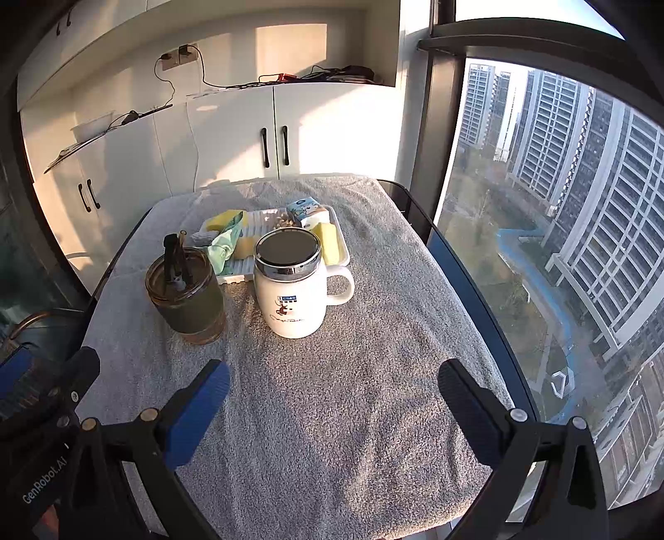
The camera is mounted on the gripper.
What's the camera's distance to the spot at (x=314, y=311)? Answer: 30.3 cm or so.
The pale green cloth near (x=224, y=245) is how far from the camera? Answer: The camera is 37.5 cm from the pale green cloth near (x=224, y=245).
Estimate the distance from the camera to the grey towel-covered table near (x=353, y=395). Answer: Estimated at 27.6 cm.
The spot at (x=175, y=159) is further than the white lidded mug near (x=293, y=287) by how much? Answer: 35.2 cm more distance.
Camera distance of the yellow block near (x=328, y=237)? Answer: Maybe 37.5 cm.
